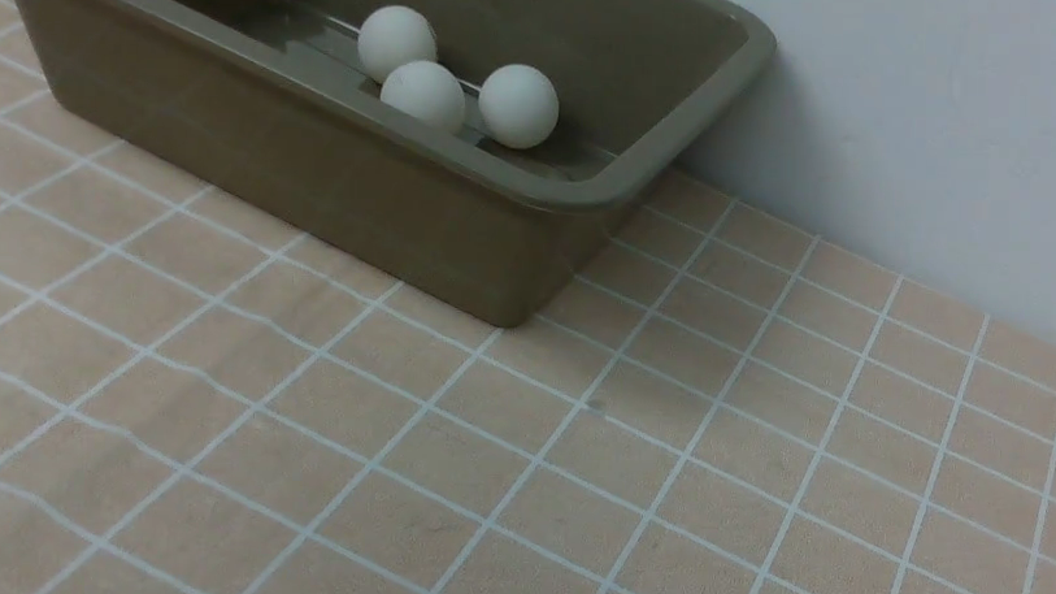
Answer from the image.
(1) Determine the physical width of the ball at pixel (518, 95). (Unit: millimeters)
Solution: 38 millimeters
